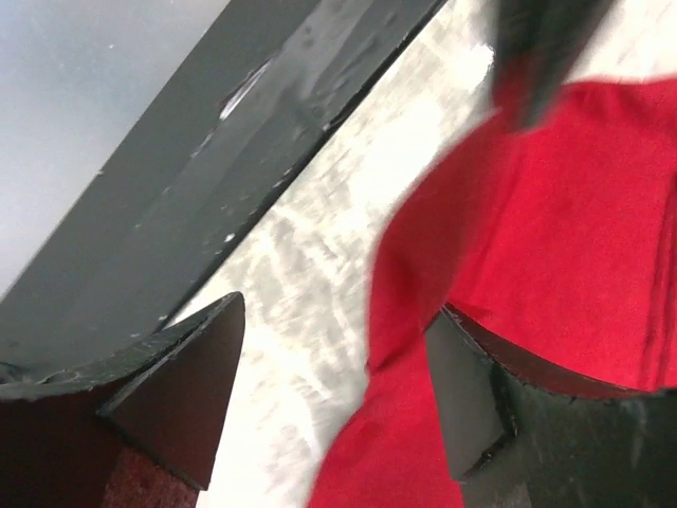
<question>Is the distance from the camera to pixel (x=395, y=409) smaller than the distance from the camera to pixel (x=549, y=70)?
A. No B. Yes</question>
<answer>A</answer>
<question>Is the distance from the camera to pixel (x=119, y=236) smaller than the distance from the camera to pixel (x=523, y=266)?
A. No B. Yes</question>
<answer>A</answer>
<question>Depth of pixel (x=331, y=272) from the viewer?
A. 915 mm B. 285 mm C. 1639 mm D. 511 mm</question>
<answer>B</answer>
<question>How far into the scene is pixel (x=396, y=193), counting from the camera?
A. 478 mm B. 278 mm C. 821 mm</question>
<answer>B</answer>
